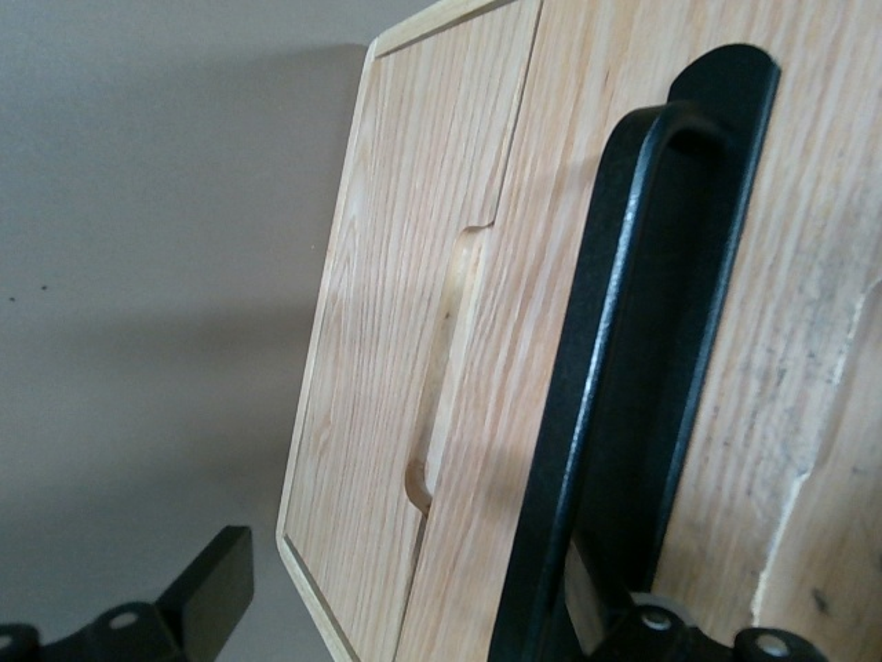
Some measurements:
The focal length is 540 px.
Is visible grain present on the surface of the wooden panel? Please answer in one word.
Yes

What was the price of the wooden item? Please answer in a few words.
Cannot be determined from the photo.

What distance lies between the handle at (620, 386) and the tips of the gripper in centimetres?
approximately 7.5cm

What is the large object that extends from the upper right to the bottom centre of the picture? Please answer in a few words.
A black handle.

